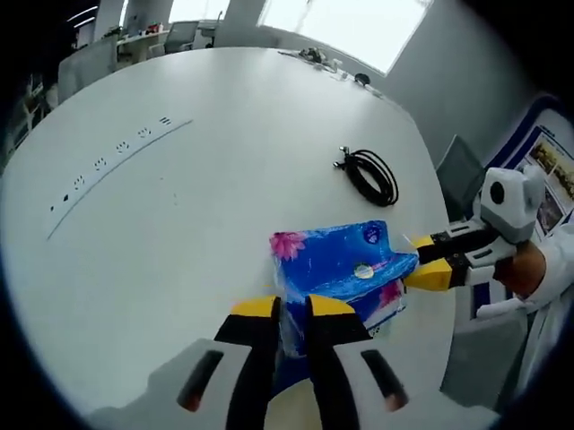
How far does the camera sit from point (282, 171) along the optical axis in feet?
0.804

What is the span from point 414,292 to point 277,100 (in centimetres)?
45.3

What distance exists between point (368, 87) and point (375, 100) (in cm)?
38.3

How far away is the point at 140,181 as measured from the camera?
16.3 cm

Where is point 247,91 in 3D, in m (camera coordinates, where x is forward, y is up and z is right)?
(0.362, 0.278, -0.103)

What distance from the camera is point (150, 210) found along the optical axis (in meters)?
0.152

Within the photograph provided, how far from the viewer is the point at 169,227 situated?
0.501ft

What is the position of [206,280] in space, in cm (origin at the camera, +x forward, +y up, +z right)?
(14.2, -5.8, -7.3)

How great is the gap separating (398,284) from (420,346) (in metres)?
0.135

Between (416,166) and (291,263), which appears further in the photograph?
(416,166)

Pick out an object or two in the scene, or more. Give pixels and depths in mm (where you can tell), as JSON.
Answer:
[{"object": "white table", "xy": [197, 206], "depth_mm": 176}, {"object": "coiled black cable", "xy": [369, 175]}]

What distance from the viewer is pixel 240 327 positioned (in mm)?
75

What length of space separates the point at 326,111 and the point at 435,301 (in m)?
0.479

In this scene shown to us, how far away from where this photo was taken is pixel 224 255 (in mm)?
160

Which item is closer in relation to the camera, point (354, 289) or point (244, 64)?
point (354, 289)

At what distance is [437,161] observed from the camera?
166.9 cm

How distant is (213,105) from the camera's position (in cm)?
28.9

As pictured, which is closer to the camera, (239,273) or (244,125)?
(239,273)
